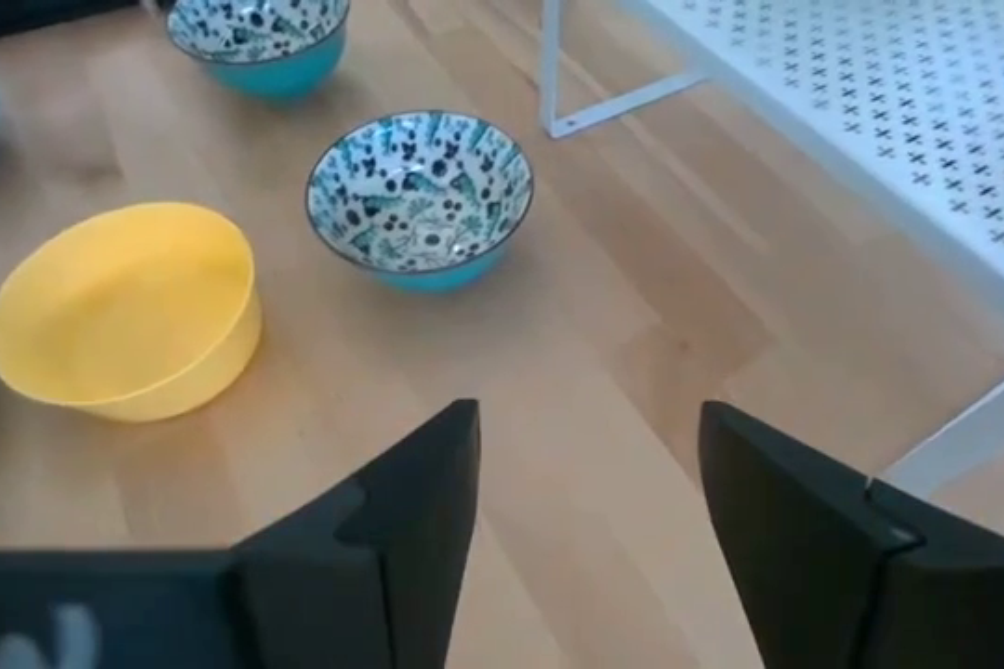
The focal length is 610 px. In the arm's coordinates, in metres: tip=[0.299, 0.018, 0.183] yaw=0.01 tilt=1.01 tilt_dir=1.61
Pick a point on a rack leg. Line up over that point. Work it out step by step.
Rack leg: at (958, 437)
Going straight down, the gripper lands at: (579, 648)
Offset right in the picture ≈ 0.154 m
Offset up in the picture ≈ 0.064 m
Picture right, in the arm's axes = (cos(yaw), sin(yaw)) = (cos(0.01), sin(0.01)) = (1.000, 0.010)
Picture up, in the arm's axes = (-sin(yaw), cos(yaw)) = (-0.010, 1.000)
Move = offset right × picture right + offset up × picture up = 0.154 × (1.000, 0.010) + 0.064 × (-0.010, 1.000) = (0.153, 0.066) m
New position = tip + move = (0.299, 0.018) + (0.153, 0.066) = (0.452, 0.084) m
Length of the move = √(0.153² + 0.066²) = 0.167 m
Lined up to begin with (within 0.02 m)? 0.167 ≥ 0.02, so no
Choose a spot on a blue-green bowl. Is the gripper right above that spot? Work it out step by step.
Blue-green bowl: at (421, 196)
Going straight down, the gripper lands at: (579, 648)
Offset right in the picture ≈ -0.090 m
Offset up in the picture ≈ 0.243 m
Picture right, in the arm's axes = (cos(yaw), sin(yaw)) = (cos(0.01), sin(0.01)) = (1.000, 0.010)
Picture up, in the arm's axes = (-sin(yaw), cos(yaw)) = (-0.010, 1.000)
Move = offset right × picture right + offset up × picture up = -0.090 × (1.000, 0.010) + 0.243 × (-0.010, 1.000) = (-0.092, 0.242) m
New position = tip + move = (0.299, 0.018) + (-0.092, 0.242) = (0.207, 0.260) m
Length of the move = √((-0.092)² + 0.242²) = 0.259 m
Lined up (within 0.02 m)? 0.259 ≥ 0.02, so no
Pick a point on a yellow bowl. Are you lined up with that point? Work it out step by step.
Yellow bowl: at (125, 305)
Going straight down, the gripper lands at: (579, 648)
Offset right in the picture ≈ -0.256 m
Offset up in the picture ≈ 0.172 m
Picture right, in the arm's axes = (cos(yaw), sin(yaw)) = (cos(0.01), sin(0.01)) = (1.000, 0.010)
Picture up, in the arm's axes = (-sin(yaw), cos(yaw)) = (-0.010, 1.000)
Move = offset right × picture right + offset up × picture up = -0.256 × (1.000, 0.010) + 0.172 × (-0.010, 1.000) = (-0.258, 0.169) m
New position = tip + move = (0.299, 0.018) + (-0.258, 0.169) = (0.041, 0.187) m
Length of the move = √((-0.258)² + 0.169²) = 0.308 m
Lined up (within 0.02 m)? 0.308 ≥ 0.02, so no
